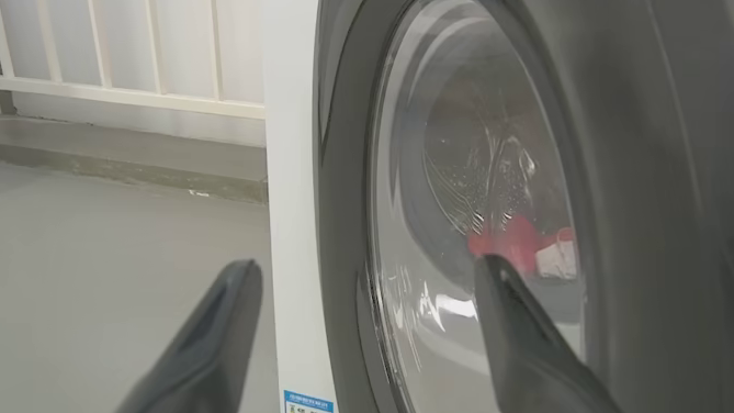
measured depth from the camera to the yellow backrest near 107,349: Not in this picture.
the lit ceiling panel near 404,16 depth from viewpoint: No lit ceiling panel in this image.
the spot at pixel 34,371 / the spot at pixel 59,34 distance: 1.01m.
